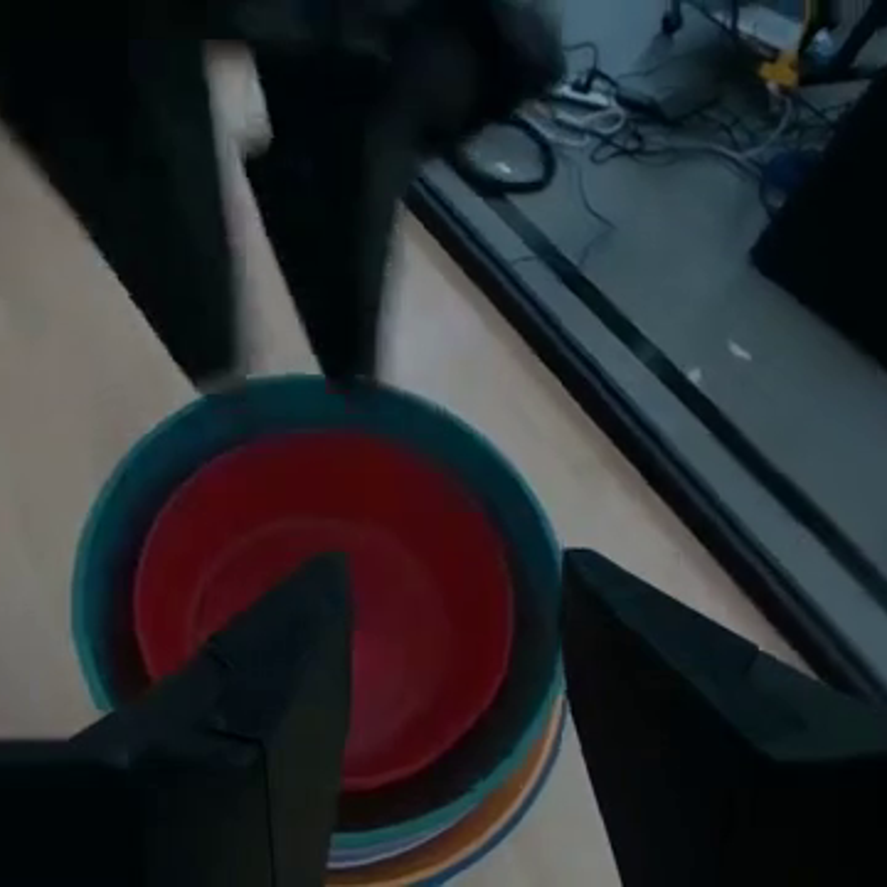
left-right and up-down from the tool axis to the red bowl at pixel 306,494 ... left: 0.035 m / down: 0.064 m
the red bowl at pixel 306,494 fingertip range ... 0.185 m
